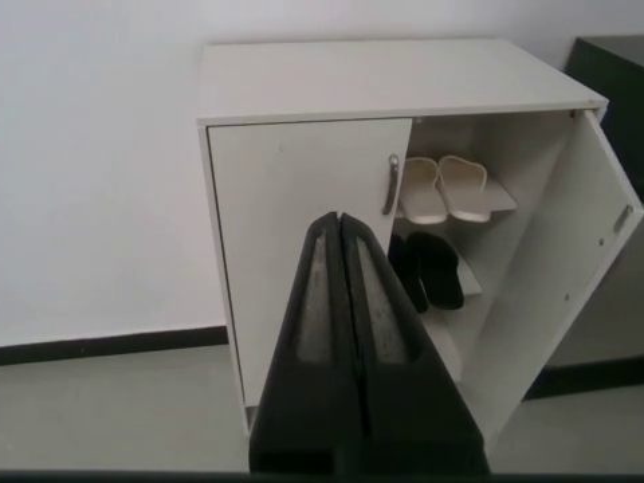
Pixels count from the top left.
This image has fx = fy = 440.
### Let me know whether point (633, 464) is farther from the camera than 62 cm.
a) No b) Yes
b

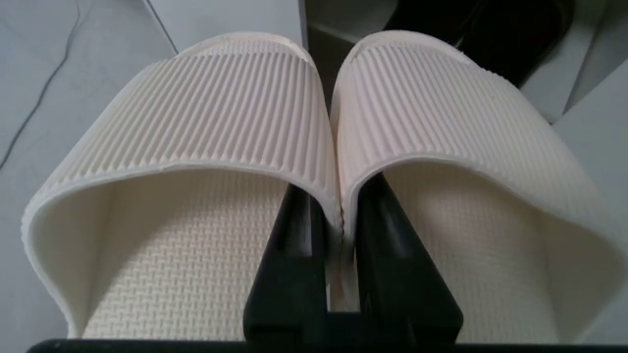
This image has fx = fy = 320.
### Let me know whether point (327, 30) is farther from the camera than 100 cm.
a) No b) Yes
a

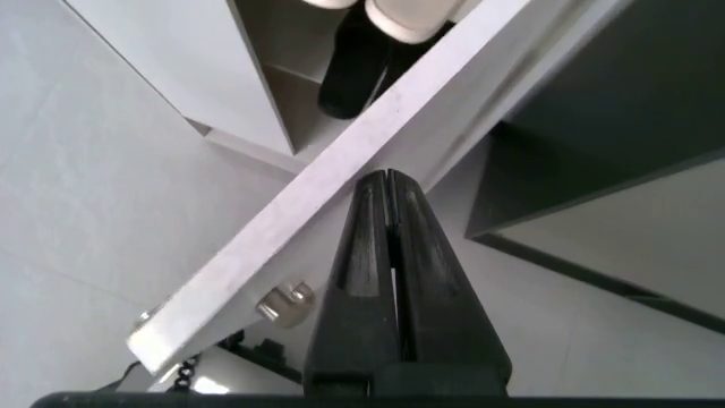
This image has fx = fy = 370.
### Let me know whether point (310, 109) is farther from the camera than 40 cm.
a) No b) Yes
b

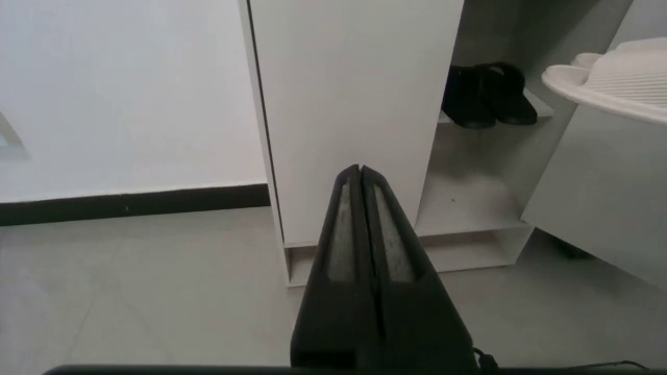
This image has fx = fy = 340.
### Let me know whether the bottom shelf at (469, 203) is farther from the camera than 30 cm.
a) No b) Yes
b

